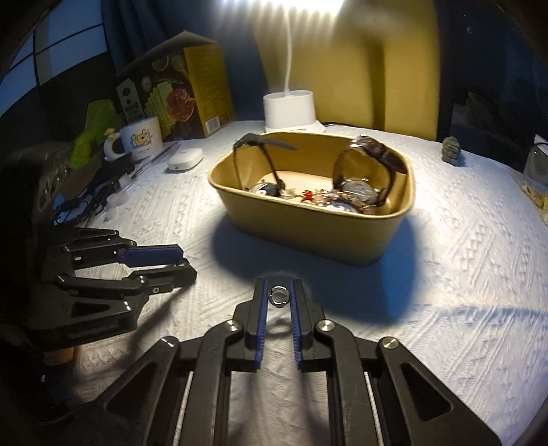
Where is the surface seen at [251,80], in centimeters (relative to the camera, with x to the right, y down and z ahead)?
(-6.0, -34.7, 39.8)

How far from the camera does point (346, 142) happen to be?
19.0 cm

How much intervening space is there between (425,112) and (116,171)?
0.587 metres

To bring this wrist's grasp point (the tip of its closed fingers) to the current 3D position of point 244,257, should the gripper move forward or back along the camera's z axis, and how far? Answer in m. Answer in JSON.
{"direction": "forward", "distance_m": 0.042}

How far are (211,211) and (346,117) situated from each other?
1.052 feet

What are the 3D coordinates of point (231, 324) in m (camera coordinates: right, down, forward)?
(-0.019, 0.038, 0.078)

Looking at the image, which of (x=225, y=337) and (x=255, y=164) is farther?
(x=255, y=164)

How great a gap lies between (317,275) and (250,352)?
0.297ft

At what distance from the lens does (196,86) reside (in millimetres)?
324

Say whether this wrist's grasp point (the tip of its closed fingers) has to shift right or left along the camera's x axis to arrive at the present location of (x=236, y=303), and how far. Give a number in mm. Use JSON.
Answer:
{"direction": "left", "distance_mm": 30}

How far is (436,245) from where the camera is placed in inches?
5.71

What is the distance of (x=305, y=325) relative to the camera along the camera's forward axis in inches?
3.09

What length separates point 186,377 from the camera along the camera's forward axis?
0.197 ft

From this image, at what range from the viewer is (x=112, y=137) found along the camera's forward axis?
31.8 centimetres

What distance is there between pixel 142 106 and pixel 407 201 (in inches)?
22.72

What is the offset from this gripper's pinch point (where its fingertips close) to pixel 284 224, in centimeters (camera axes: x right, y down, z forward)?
(0.4, -4.0, 1.7)

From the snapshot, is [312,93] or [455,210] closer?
[455,210]

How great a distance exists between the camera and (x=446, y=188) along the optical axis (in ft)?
0.642

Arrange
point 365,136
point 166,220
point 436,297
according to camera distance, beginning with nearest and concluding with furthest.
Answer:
point 436,297, point 365,136, point 166,220

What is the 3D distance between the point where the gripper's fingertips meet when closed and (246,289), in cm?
3.3

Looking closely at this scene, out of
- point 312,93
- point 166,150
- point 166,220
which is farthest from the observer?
point 166,150

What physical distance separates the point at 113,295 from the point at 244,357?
8.9 cm

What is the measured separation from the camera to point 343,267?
0.495 feet

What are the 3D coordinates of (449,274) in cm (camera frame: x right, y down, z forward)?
(13.9, 3.6, 12.4)

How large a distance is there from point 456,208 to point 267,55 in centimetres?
44.5

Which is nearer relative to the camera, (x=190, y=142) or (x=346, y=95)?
(x=346, y=95)

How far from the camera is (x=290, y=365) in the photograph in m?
0.107
